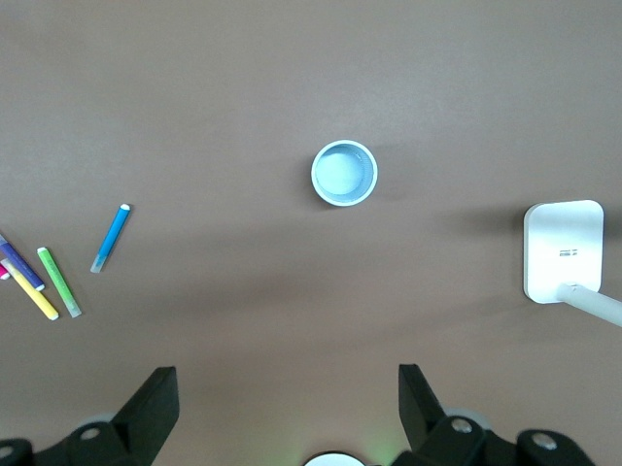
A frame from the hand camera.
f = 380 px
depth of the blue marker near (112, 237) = 62.4 cm
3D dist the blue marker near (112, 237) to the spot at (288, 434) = 47.7 cm
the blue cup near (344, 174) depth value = 60.7 cm
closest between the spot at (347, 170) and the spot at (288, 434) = The spot at (347, 170)
